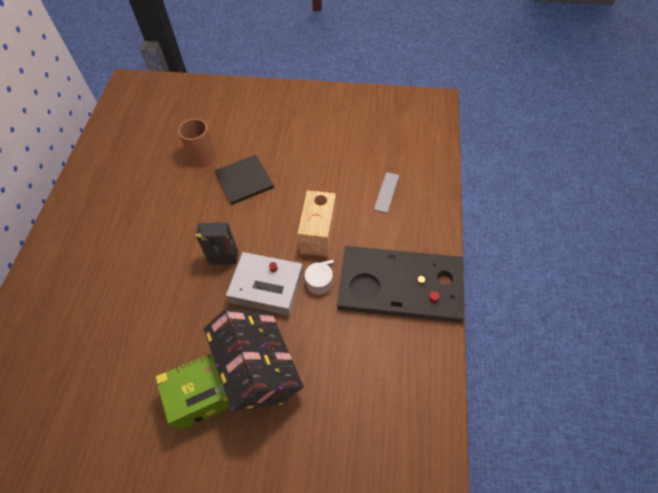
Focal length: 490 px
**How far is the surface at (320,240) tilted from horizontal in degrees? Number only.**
88

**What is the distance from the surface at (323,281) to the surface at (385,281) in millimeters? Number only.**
93

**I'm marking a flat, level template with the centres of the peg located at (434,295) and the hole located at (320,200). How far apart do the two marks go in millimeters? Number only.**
224

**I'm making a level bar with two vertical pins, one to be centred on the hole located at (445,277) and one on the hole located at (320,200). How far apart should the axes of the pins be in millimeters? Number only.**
220

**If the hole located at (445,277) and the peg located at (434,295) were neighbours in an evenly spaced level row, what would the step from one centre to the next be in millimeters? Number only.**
41

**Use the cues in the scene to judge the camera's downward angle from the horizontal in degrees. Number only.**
58

